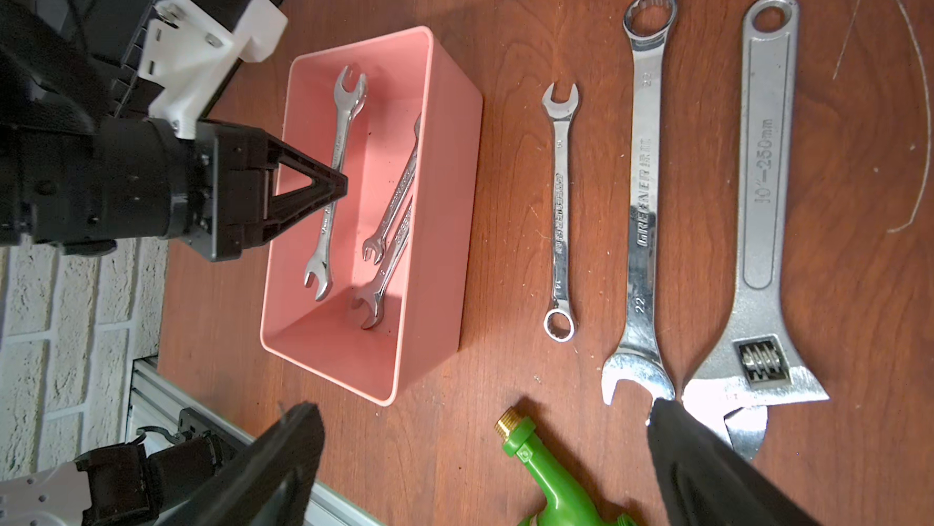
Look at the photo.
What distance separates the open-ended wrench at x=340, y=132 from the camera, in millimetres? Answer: The distance between the lens and the open-ended wrench at x=340, y=132 is 301 mm.
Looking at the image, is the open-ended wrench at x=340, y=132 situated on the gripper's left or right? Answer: Relative to the gripper, the open-ended wrench at x=340, y=132 is on the left.
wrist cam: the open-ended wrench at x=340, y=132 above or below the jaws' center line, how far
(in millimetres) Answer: To line the gripper up with the open-ended wrench at x=340, y=132 in its own frame, it must move 19 mm up.
